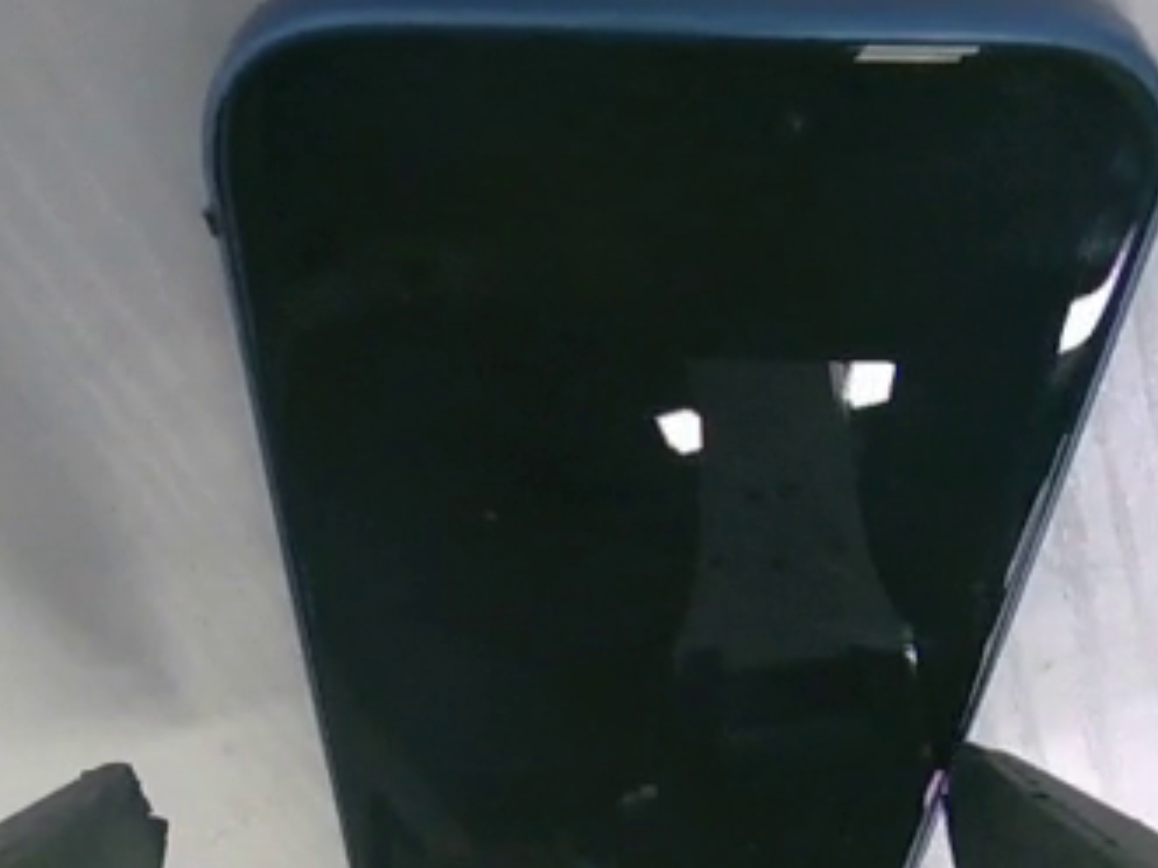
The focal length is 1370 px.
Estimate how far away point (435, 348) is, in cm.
11.3
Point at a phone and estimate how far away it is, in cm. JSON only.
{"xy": [680, 313], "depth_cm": 11.0}
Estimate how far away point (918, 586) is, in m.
0.133
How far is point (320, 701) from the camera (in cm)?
14.9
